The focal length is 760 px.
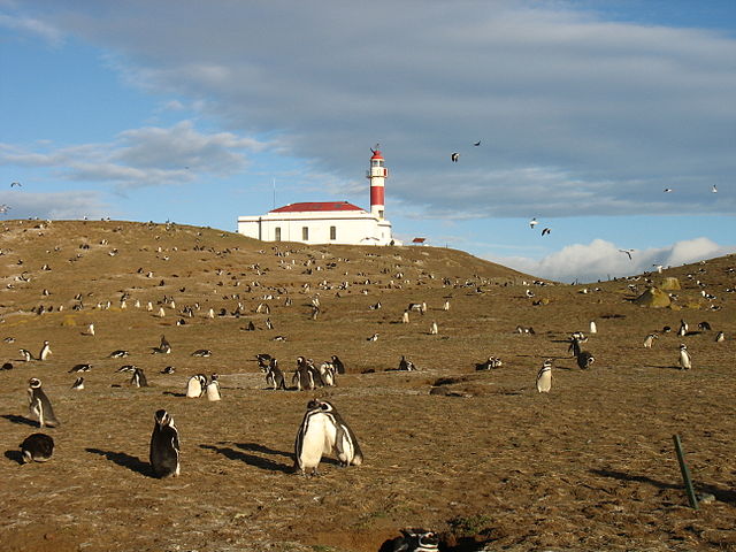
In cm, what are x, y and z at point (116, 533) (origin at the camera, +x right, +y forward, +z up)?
(-308, 925, -315)

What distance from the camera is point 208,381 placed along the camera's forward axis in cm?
2244

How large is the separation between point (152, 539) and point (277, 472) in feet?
11.7

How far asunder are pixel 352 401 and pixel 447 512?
34.7ft

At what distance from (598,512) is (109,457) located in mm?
8484

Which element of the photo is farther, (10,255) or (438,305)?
(10,255)

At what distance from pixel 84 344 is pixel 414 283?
135 ft

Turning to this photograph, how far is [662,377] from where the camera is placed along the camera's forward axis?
24.2 m

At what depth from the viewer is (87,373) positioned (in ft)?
93.8

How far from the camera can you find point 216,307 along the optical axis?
56.7 meters

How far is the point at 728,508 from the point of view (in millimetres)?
9695

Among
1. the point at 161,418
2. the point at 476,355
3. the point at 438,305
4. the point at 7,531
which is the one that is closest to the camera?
the point at 7,531

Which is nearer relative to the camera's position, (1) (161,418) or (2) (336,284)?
(1) (161,418)

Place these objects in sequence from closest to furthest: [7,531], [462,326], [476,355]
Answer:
[7,531], [476,355], [462,326]

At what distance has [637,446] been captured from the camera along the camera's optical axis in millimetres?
13703

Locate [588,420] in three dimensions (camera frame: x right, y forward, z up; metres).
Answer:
(4.91, 16.84, -3.22)

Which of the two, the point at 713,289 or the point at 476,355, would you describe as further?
the point at 713,289

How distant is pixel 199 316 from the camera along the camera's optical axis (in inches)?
2045

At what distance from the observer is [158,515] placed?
996 cm

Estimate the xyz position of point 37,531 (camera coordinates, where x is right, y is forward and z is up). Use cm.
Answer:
(-405, 925, -313)

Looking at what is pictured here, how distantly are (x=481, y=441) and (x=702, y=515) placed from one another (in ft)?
18.7

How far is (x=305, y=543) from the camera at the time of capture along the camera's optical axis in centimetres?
910

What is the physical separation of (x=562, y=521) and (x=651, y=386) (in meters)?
13.8
